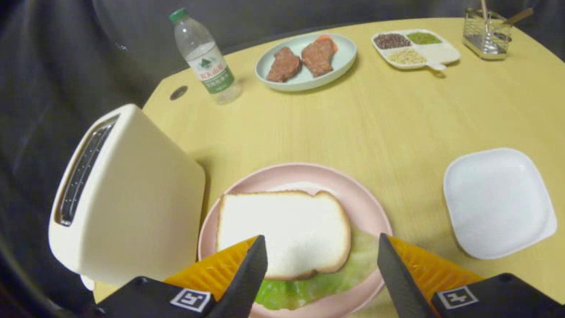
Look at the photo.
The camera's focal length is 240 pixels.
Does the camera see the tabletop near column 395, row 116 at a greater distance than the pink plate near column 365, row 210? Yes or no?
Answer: yes
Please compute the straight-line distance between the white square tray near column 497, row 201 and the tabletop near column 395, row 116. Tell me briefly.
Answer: I get 19.9 cm.
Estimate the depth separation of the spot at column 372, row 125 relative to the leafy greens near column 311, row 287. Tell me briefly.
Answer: 11.4 cm farther.
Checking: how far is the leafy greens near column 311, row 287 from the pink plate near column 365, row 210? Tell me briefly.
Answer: My estimate is 10.6 cm.
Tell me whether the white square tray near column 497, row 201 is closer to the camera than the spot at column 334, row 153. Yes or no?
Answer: yes
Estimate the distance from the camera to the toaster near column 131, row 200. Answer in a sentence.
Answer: The camera is 19.9 cm from the toaster near column 131, row 200.
